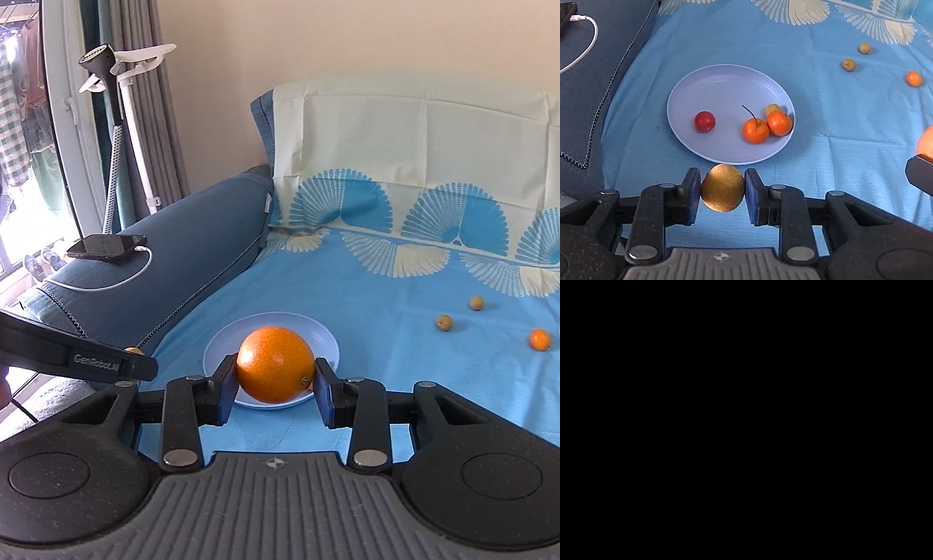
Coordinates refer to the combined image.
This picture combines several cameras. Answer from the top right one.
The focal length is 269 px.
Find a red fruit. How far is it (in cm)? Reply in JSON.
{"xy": [704, 121], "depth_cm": 38.7}
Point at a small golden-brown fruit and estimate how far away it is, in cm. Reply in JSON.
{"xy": [723, 188], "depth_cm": 12.8}
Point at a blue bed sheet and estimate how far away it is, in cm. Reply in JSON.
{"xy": [840, 128], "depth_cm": 42.6}
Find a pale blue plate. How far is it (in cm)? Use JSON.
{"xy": [695, 85], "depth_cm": 44.7}
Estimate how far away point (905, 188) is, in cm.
35.2
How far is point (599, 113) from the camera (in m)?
0.372
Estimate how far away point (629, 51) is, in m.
0.469
